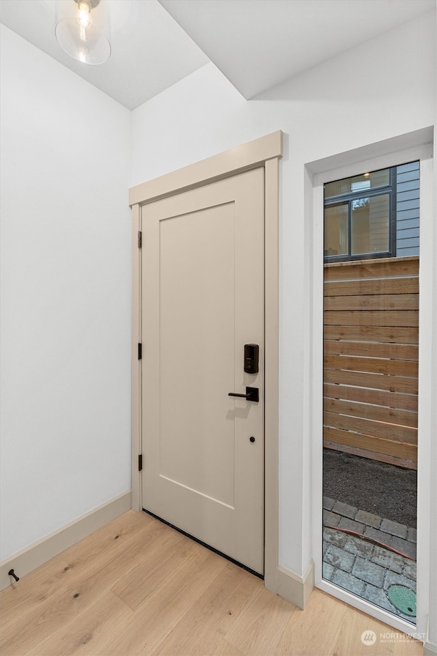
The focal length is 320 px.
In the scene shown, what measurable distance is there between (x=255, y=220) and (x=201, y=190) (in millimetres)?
433

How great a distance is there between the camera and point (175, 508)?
201 cm

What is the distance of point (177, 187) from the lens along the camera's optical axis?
1.91 metres

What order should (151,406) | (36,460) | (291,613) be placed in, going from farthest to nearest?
(151,406) > (36,460) > (291,613)

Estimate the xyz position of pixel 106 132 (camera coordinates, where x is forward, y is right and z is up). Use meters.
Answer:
(2.08, -0.73, 1.27)

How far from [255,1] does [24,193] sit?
53.4 inches

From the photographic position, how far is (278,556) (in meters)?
1.57

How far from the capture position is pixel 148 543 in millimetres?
1908

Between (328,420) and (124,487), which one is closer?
(328,420)

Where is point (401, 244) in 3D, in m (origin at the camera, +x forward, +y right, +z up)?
(1.39, 0.80, 0.36)

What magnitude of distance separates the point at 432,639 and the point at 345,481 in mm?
588

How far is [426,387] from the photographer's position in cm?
133

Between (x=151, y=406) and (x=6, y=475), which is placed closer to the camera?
(x=6, y=475)

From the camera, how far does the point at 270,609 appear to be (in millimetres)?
1477

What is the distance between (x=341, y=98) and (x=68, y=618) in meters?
2.61

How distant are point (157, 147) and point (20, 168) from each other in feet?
2.67

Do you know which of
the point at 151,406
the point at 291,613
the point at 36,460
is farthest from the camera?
the point at 151,406

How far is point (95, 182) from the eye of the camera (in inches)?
79.6

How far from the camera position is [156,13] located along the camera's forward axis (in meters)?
1.49

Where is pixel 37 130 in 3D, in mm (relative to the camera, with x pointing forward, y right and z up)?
(1737, -982, 1075)

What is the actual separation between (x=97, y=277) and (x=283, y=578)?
1941mm

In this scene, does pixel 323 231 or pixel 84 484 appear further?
pixel 84 484

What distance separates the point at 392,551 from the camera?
144 cm
